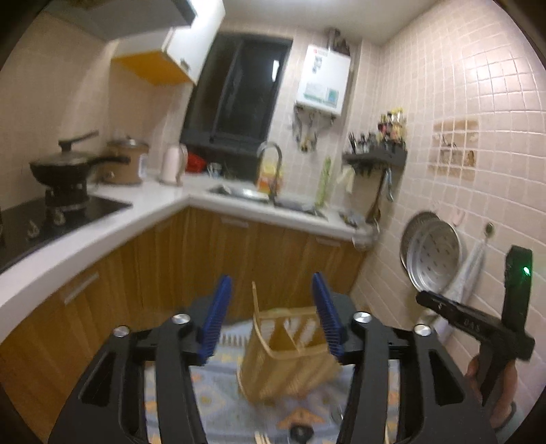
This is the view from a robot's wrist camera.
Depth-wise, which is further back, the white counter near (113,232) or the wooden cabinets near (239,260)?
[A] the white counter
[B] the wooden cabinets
[B] the wooden cabinets
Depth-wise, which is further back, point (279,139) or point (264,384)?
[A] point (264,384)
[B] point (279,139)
[B] point (279,139)
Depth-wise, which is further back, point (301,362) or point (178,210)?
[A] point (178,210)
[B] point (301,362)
[A] point (178,210)
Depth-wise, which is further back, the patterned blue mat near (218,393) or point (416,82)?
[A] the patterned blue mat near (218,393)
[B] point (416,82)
[B] point (416,82)
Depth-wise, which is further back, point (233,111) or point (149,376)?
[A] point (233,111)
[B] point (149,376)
[A] point (233,111)
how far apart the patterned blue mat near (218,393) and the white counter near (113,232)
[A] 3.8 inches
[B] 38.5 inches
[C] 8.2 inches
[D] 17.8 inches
[D] 17.8 inches
